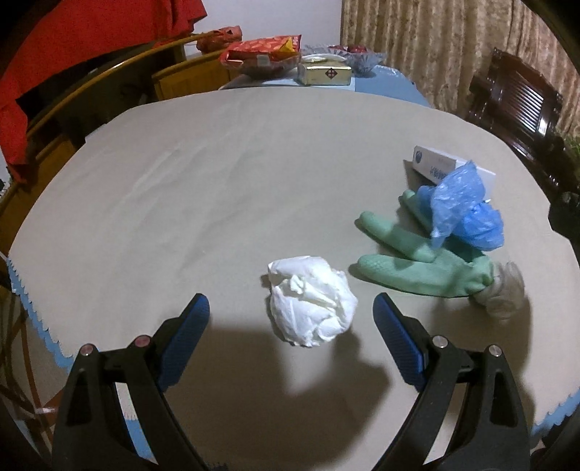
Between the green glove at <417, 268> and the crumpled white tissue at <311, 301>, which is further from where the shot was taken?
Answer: green glove
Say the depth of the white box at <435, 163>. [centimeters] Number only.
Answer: 18.4
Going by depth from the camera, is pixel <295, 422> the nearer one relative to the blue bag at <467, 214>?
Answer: Yes
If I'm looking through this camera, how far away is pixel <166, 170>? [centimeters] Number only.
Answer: 26.2
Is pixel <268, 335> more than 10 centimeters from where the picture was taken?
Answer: Yes
